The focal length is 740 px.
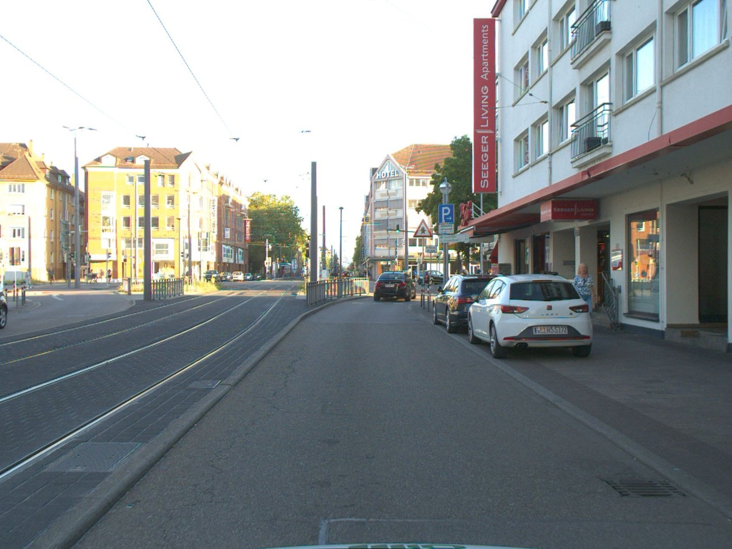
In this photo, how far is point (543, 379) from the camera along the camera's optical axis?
35.1 ft

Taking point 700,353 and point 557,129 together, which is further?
point 557,129

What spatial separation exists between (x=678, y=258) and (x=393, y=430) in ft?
36.1

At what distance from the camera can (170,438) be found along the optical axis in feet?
21.2

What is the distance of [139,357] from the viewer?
41.8ft

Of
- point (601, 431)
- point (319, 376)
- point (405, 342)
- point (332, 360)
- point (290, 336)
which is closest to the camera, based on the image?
point (601, 431)

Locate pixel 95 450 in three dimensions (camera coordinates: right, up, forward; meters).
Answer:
(-2.20, -1.36, 6.02)

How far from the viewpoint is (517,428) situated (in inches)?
290

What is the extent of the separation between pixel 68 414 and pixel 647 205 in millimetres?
13685

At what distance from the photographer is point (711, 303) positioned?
16.1 metres

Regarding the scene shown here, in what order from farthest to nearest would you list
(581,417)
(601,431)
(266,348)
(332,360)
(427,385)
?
(266,348) → (332,360) → (427,385) → (581,417) → (601,431)

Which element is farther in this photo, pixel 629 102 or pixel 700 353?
pixel 629 102

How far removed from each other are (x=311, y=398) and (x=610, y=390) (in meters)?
3.88

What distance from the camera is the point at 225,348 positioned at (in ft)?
46.2

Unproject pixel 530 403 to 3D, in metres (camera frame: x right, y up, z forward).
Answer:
(1.94, -1.45, 8.75)

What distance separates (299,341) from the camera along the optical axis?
53.9 feet

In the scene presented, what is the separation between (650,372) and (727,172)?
4.63 m

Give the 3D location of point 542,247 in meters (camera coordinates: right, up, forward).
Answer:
(6.67, 0.97, 27.90)

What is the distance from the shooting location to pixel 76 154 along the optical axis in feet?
228

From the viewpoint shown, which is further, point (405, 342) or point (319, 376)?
point (405, 342)

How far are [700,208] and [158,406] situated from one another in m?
12.6

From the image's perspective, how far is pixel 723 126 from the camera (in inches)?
411

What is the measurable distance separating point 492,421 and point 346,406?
170cm
